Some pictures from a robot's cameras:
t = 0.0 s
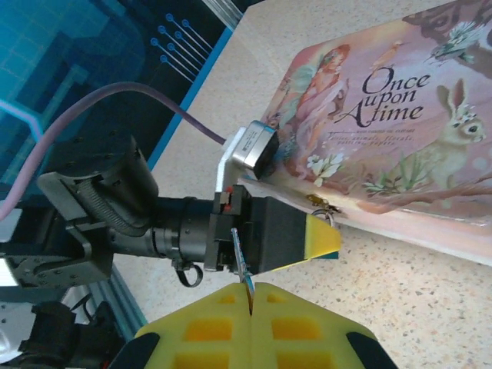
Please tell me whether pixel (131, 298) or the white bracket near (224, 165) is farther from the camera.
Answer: Pixel (131, 298).
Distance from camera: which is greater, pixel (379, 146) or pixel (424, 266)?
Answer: Pixel (424, 266).
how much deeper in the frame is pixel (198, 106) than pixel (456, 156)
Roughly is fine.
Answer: 21 inches.
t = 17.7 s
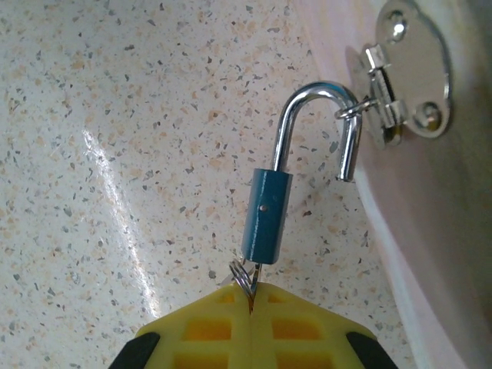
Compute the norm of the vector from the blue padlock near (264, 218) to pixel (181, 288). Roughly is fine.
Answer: 3 inches.
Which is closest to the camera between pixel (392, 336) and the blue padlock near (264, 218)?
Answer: The blue padlock near (264, 218).
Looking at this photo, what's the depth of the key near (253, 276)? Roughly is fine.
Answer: 4 inches.
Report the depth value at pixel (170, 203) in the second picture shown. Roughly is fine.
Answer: 5 inches.
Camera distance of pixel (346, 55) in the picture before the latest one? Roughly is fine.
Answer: 11 inches.
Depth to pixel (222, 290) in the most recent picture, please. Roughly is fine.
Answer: 3 inches.
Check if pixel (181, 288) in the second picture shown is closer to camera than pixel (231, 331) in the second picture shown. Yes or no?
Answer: No.
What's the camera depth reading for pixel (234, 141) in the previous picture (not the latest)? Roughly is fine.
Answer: 10 inches.
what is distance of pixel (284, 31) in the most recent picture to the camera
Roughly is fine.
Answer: 5 inches.
